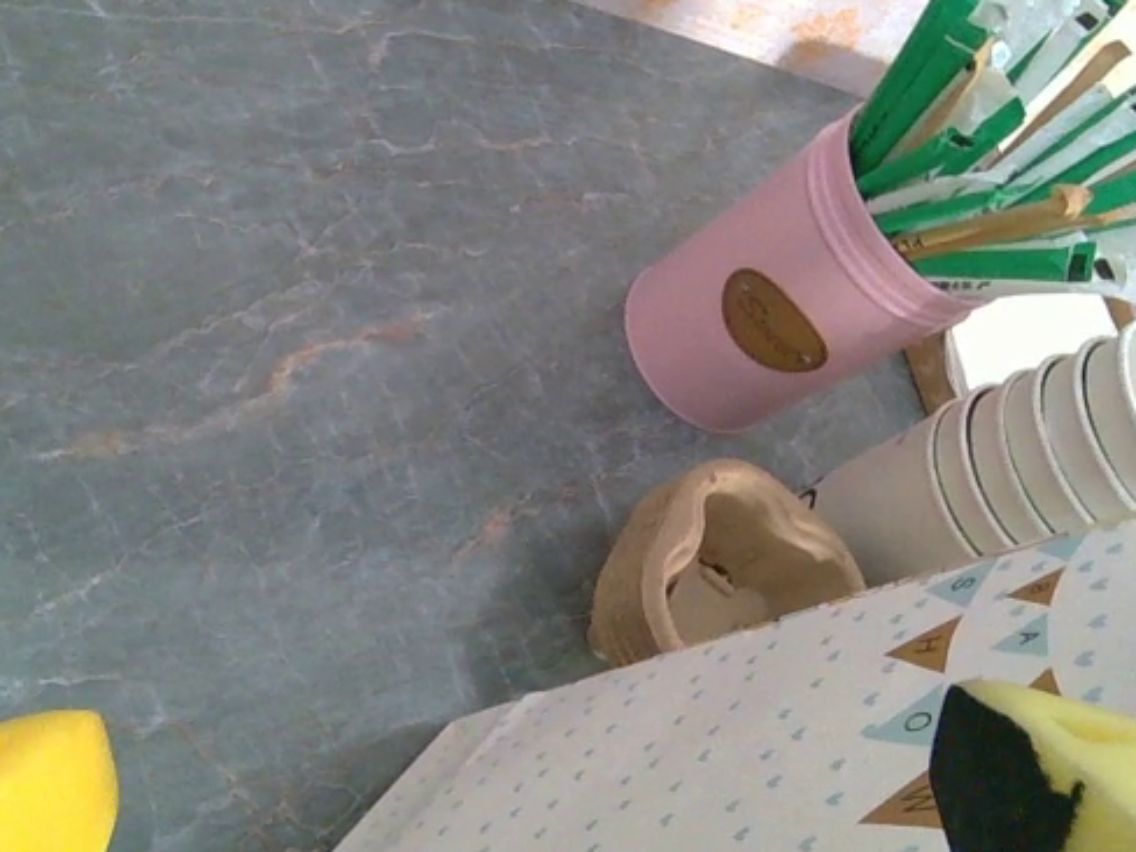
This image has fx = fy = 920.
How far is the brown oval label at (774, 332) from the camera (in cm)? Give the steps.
Actual size ≈ 5.5 cm
Opposite edges: (726, 284), (812, 370)
Apparent size = √((812 - 726)² + (370 - 284)²) = 122 px
Distance = focal length × actual size / apparent size = 920 × 5.5 / 122 = 41.5 cm
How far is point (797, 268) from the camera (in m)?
0.393
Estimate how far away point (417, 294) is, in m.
0.435
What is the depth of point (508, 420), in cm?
43.2
